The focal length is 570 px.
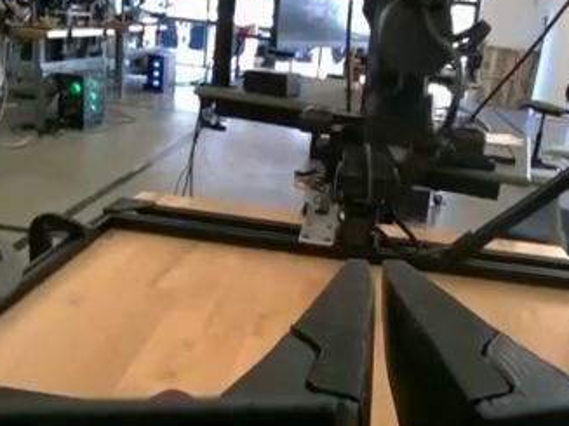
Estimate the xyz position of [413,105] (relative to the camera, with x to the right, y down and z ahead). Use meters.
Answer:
(0.127, -0.106, 0.541)

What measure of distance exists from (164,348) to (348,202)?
1.185ft

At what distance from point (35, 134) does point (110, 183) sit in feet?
4.625

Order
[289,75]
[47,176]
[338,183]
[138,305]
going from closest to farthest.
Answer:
[138,305] < [338,183] < [289,75] < [47,176]

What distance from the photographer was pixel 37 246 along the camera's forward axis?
783 millimetres

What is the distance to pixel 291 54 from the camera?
133.5 centimetres

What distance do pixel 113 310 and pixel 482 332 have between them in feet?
2.000

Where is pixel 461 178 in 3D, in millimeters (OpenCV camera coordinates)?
(371, -73, 1152)

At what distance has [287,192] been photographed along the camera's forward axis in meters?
3.819

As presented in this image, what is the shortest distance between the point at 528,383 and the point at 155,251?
0.762 metres

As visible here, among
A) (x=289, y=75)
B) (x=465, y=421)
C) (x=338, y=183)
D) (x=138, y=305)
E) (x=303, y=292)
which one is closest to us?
(x=465, y=421)

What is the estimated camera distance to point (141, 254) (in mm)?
778

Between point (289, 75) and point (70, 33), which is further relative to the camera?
point (70, 33)

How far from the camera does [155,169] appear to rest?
13.407 feet

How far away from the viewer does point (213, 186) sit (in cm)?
376.8

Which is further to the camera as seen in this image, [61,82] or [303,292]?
[61,82]

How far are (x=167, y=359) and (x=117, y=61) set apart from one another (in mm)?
5812

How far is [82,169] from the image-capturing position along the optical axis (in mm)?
3950

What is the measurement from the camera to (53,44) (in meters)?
5.067

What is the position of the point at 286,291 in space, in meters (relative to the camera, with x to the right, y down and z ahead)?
(0.003, 0.097, 0.715)

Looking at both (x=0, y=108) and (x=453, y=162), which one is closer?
(x=453, y=162)

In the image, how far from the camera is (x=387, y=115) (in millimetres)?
552

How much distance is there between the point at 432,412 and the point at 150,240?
2.557 feet
